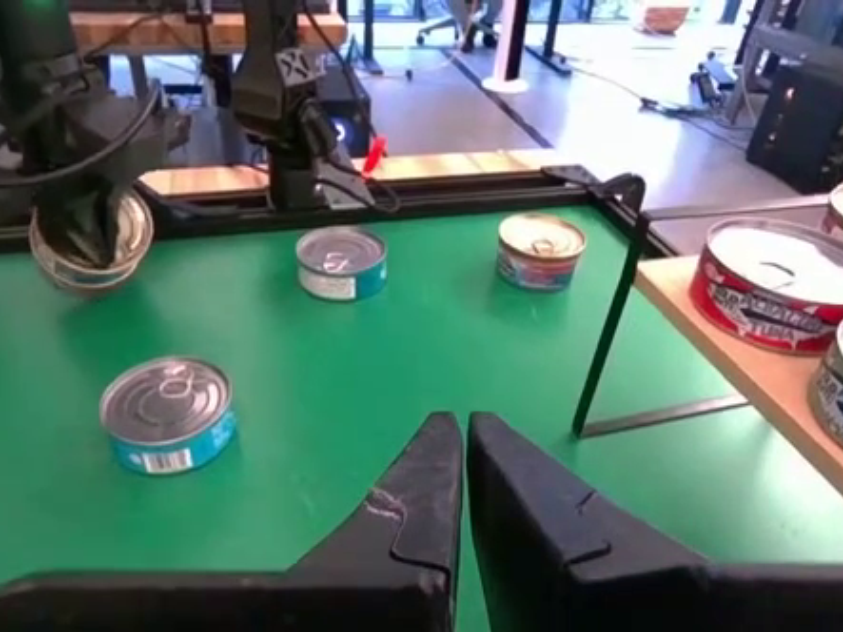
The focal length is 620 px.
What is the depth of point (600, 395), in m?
0.495
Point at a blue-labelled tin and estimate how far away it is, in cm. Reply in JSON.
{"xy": [339, 254], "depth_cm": 58.5}
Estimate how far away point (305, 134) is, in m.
0.624
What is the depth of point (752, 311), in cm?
30.2
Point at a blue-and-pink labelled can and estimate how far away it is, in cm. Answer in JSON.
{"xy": [543, 244], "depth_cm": 59.7}
